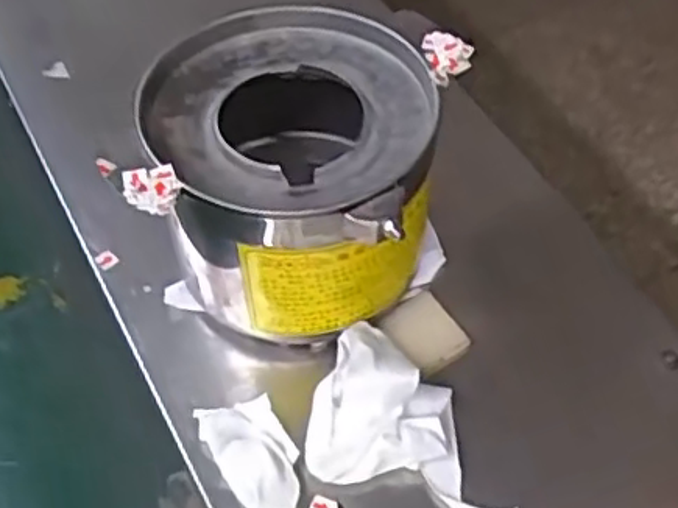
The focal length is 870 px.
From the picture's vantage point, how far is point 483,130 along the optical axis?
1.854 ft

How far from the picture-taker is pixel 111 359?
482mm

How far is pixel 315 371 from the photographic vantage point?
47.2 centimetres

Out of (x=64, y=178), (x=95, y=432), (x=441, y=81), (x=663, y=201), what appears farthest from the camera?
(x=663, y=201)

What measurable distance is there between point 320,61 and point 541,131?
113.4cm

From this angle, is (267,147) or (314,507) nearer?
(314,507)

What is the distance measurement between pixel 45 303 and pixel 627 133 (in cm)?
127.4

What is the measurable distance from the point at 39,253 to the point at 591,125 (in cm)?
123.8

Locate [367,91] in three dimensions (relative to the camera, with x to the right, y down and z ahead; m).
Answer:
(0.014, -0.082, 0.443)

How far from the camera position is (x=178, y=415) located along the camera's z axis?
0.428m

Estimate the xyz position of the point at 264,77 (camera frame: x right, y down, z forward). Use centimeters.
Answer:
(-3.8, -9.1, 45.0)

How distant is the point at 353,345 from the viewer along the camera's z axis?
1.436 ft

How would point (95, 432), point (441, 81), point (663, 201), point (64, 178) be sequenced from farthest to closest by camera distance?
point (663, 201) > point (64, 178) > point (95, 432) > point (441, 81)

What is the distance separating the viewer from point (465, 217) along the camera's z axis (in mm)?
540

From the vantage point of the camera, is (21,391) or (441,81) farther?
(21,391)

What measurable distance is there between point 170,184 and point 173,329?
0.120 m

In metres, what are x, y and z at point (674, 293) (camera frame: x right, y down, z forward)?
(0.517, 0.061, 1.338)

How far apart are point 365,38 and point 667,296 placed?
1.027 m

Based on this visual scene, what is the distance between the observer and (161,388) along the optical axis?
43.7 cm

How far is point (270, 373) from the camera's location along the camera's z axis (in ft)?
1.538

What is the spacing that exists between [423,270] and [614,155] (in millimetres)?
1159

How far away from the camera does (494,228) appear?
54.5 cm

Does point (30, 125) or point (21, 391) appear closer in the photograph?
point (21, 391)
